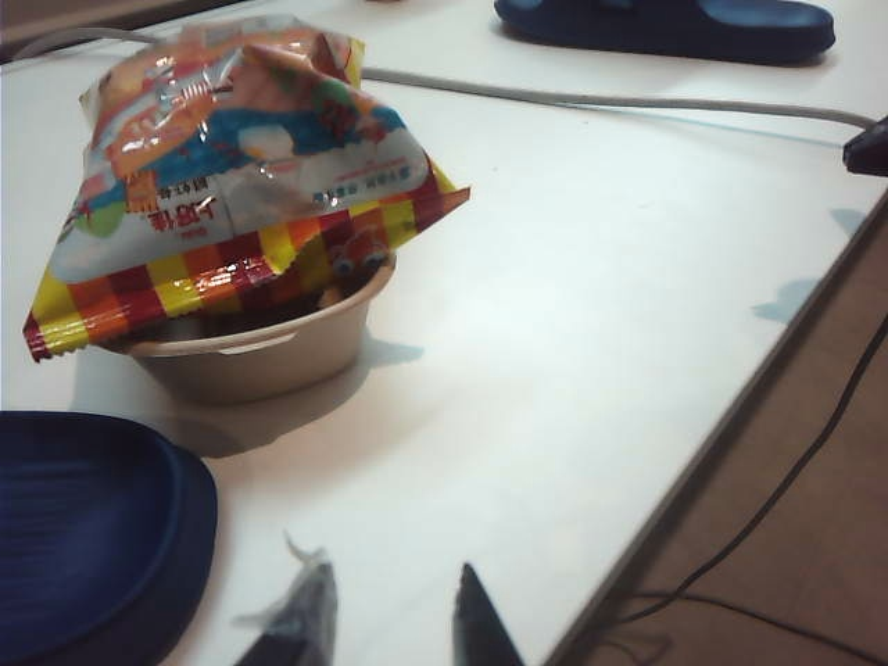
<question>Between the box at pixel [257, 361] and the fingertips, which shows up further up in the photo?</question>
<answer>In the photo, the box at pixel [257, 361] appears further up.</answer>
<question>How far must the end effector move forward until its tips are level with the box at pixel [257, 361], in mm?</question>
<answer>118 mm from the fingertips.</answer>
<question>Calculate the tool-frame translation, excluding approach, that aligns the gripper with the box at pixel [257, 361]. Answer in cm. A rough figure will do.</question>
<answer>Shift 6 cm to the left and 3 cm down.</answer>
